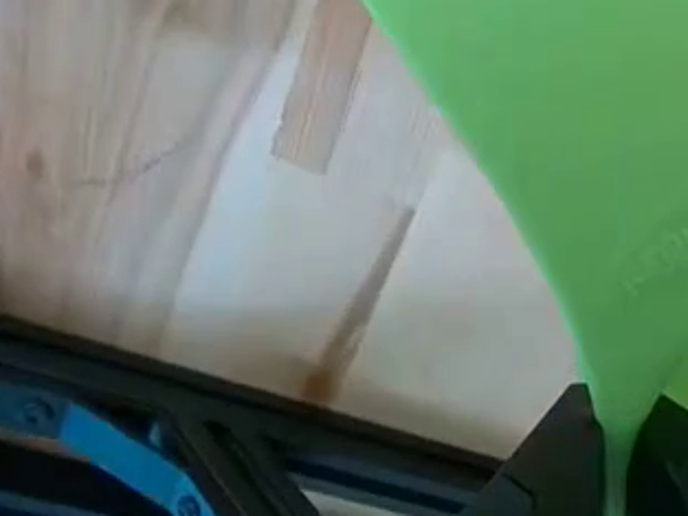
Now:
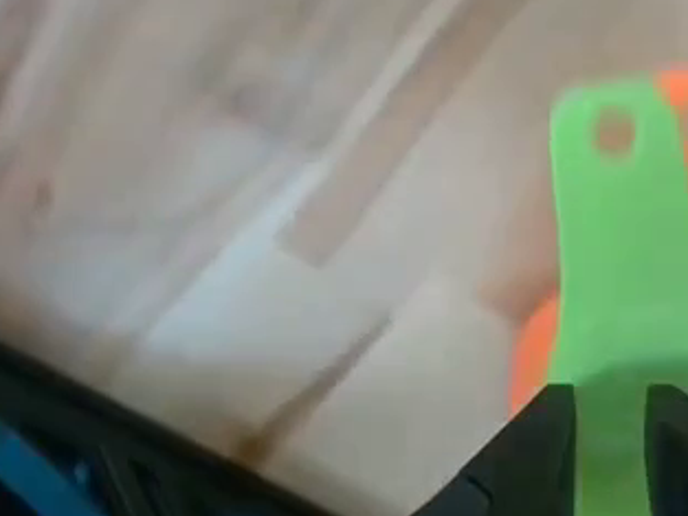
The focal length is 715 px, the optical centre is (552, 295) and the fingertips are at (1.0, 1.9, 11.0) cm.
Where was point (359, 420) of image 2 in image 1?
[413, 338]
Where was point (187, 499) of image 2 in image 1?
[266, 446]
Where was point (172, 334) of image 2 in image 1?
[203, 283]
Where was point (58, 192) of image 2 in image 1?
[48, 157]
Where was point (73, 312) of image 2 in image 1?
[104, 282]
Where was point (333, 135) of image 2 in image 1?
[287, 22]
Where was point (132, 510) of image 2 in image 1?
[214, 469]
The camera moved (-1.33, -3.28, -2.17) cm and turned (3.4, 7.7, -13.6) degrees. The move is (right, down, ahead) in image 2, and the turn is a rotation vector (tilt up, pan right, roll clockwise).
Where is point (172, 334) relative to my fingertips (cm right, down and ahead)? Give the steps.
Match in image 1: (203, 283)
Lens distortion: small
With the camera's turn undone = (203, 283) rotated by (-3.4, -7.7, 13.6) degrees = (86, 226)
Disparity in y = 226 - 334 = -108 px
Pixels from centre = 226 - 295 = -69 px
Depth = (focal length * move down - pixels from centre * move ahead) / disparity = (715 * (-3.28) - (-69) * (-2.17)) / (-108) = (-2345.2 - 149.73) / (-108) = -2494.93 / (-108) = 23.1 cm
Right of the camera = (x - centre x) * depth / focal length = (172 - 552) * 23.1 / 715 = -12.3 cm
Down from the camera = (y - centre y) * depth / focal length = (334 - 295) * 23.1 / 715 = 1.3 cm
From the fingertips = (right, down, depth) - fingertips = (-12.3, 1.3, 23.1) - (1.0, 1.9, 11.0) = (-13.3, -0.6, 12.1) cm
Would closing now pinch that exact spot? no
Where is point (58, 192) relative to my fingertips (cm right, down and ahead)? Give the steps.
Match in image 1: (48, 157)
Lens distortion: small
With the camera's turn undone = (48, 157) rotated by (-3.4, -7.7, 13.6) degrees = (-53, 51)
Disparity in y = 51 - 192 = -141 px
Pixels from centre = 51 - 295 = -244 px
Depth = (focal length * move down - pixels from centre * move ahead) / disparity = (715 * (-3.28) - (-244) * (-2.17)) / (-141) = (-2345.2 - 529.48) / (-141) = -2874.68 / (-141) = 20.4 cm
Right of the camera: about -14.3 cm
Down from the camera: about -3.0 cm
From the fingertips = (right, down, depth) - fingertips = (-14.3, -3.0, 20.4) - (1.0, 1.9, 11.0) = (-15.3, -4.9, 9.4) cm
Would closing now pinch that exact spot? no
